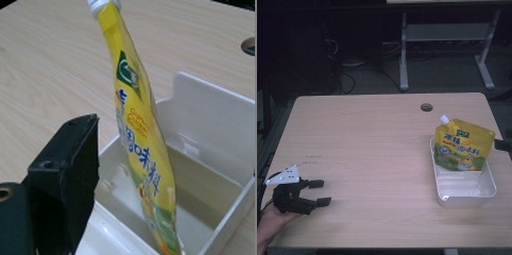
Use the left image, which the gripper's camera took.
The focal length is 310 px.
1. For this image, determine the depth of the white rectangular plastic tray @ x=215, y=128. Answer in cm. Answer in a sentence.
Looking through the camera, the white rectangular plastic tray @ x=215, y=128 is about 31.0 cm away.
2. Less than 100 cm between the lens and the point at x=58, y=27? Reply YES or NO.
YES
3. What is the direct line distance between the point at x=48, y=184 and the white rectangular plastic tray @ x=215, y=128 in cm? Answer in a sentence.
The straight-line distance between the point at x=48, y=184 and the white rectangular plastic tray @ x=215, y=128 is 26.4 cm.
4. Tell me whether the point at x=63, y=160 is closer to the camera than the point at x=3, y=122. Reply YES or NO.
YES
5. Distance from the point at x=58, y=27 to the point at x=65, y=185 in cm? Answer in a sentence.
The segment joining the point at x=65, y=185 and the point at x=58, y=27 has a length of 57.5 cm.
